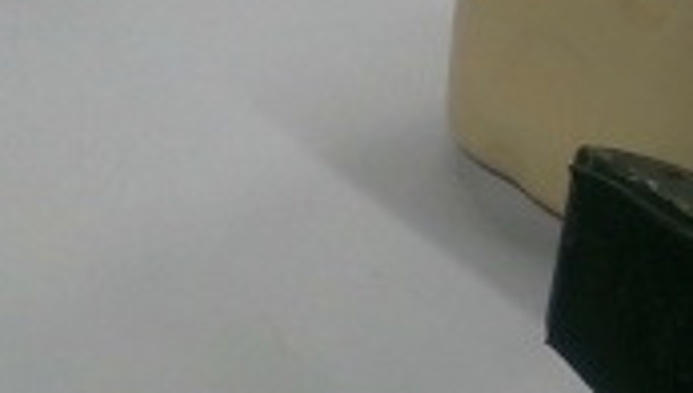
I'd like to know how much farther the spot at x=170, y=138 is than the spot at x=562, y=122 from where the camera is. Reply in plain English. Around 5.0 centimetres deeper.
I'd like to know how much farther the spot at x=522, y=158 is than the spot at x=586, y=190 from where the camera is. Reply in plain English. Around 15.0 centimetres deeper.
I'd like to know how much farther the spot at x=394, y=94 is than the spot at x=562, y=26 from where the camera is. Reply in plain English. Around 8.2 centimetres deeper.
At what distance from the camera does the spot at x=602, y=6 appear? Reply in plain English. Roughly 20.7 centimetres from the viewpoint.
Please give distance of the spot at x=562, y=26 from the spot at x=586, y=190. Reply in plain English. Looks like 12.3 centimetres.
